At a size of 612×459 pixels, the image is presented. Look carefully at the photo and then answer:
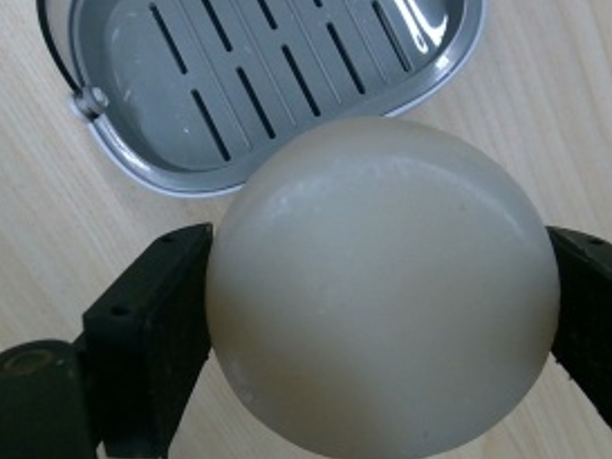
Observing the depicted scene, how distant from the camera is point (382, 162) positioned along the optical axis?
72mm

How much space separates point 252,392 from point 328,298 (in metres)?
0.022

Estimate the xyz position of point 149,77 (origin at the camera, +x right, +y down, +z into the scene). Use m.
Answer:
(-0.060, -0.058, 0.189)

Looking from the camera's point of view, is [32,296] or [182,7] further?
[32,296]

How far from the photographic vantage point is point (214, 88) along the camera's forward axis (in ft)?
0.625

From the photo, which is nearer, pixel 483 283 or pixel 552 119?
pixel 483 283

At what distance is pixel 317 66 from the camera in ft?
0.626

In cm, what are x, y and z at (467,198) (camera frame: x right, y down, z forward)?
(2.4, -0.5, 7.2)

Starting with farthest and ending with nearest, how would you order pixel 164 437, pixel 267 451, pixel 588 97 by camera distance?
1. pixel 267 451
2. pixel 588 97
3. pixel 164 437

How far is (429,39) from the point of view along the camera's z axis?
7.49 inches

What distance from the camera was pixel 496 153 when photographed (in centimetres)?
21.0

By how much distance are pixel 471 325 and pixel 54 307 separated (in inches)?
7.58

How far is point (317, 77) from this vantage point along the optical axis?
19.2 centimetres

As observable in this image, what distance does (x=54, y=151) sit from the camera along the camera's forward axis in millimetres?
198

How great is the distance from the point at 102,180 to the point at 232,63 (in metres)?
0.071

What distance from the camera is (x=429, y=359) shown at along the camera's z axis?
76 mm

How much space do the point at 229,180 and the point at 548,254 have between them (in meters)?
0.138

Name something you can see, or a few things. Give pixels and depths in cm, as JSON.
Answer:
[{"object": "round pale ball", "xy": [382, 287], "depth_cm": 7.4}]
